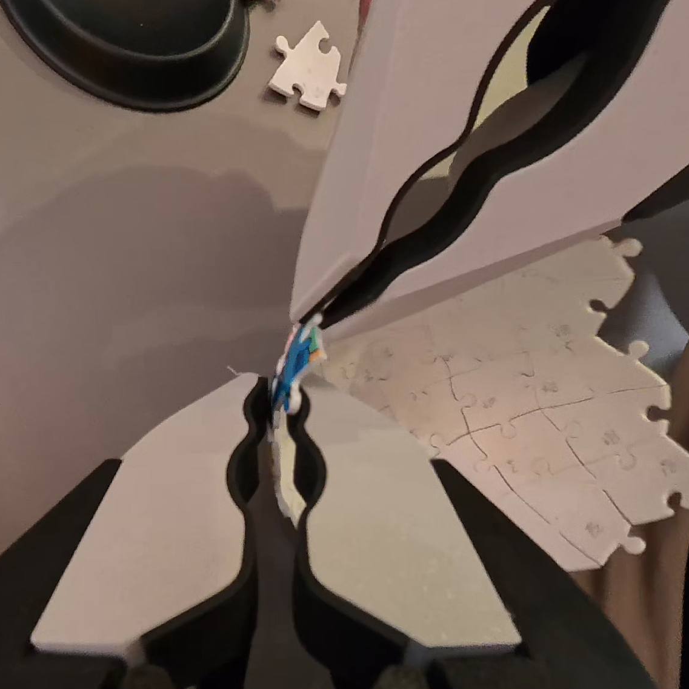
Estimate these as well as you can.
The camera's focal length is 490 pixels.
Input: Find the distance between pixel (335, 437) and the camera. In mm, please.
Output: 99 mm
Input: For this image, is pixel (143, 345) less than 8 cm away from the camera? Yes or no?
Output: no
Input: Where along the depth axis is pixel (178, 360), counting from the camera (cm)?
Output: 16.9 cm
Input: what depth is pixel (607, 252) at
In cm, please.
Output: 16.8 cm
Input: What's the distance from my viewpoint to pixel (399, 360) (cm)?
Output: 19.2 cm
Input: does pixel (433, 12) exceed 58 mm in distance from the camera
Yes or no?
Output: yes
